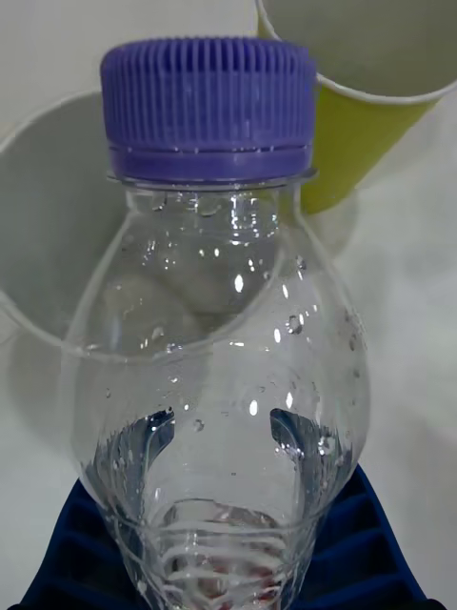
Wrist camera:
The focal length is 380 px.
From where this photo was taken, how far away is the gray bin at (56, 247)? Roughly 33 centimetres from the viewpoint.
Of the spot at pixel (36, 219) and the spot at pixel (410, 315), which sits deeper in the scene? I'd go with the spot at pixel (410, 315).
Quick one: depth of the spot at pixel (22, 538)? Depth: 39 centimetres.
What is the distance between the camera and the green bin at (362, 113)? Somewhere near 31 centimetres.
Which is at less depth: the spot at pixel (254, 21) or the spot at pixel (281, 18)? Pretty sure it's the spot at pixel (281, 18).
